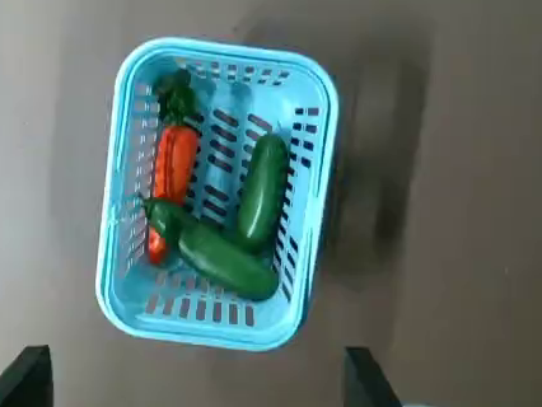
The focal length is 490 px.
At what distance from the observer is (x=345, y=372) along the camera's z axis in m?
0.14

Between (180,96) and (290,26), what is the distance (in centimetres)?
15.3

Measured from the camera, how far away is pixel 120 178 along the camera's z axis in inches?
17.37

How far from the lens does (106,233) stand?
0.44m

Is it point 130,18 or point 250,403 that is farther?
point 250,403

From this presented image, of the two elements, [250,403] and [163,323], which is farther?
[250,403]

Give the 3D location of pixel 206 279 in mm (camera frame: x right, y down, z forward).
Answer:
(-71, 83, 543)

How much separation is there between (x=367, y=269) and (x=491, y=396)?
0.792ft

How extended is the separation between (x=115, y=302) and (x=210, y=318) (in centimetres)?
9.4

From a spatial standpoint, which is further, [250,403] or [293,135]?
[250,403]

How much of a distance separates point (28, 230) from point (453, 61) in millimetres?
550

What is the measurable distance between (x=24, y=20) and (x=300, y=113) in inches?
13.26

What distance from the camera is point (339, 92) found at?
585 mm

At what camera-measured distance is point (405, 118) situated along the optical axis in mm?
598

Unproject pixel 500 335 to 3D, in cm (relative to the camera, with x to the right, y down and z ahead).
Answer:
(29.1, 16.7, 66.1)

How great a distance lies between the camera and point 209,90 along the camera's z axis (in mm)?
569

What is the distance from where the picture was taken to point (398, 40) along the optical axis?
580 millimetres

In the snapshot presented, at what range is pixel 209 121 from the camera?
0.58 m

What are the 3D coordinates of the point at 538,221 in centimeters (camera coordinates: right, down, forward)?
(32.9, 2.2, 63.7)

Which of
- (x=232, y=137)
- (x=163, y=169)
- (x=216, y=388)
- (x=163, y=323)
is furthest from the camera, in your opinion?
(x=216, y=388)

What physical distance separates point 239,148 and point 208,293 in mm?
173

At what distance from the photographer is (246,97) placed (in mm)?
574

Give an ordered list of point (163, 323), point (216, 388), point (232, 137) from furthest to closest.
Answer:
point (216, 388) → point (232, 137) → point (163, 323)
